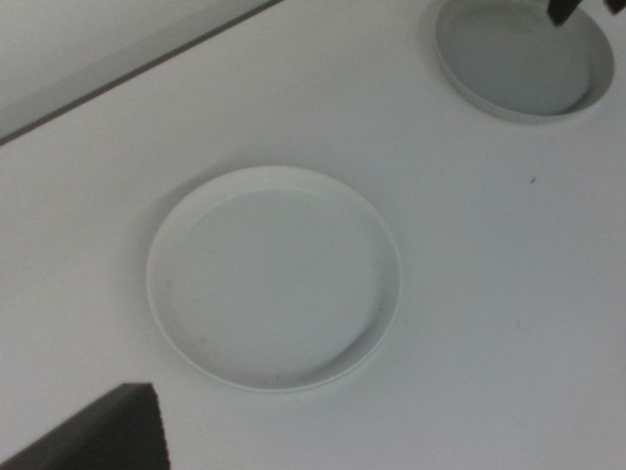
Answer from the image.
1. Of the two sideways gaps around the grey bowl at (524,59), is the gap to the left border the larger one? Return JSON.
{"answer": "yes"}
2. The grey bowl at (524,59) lands on which side, right or left, if the image is flipped side-to-side? Return JSON.
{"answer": "left"}
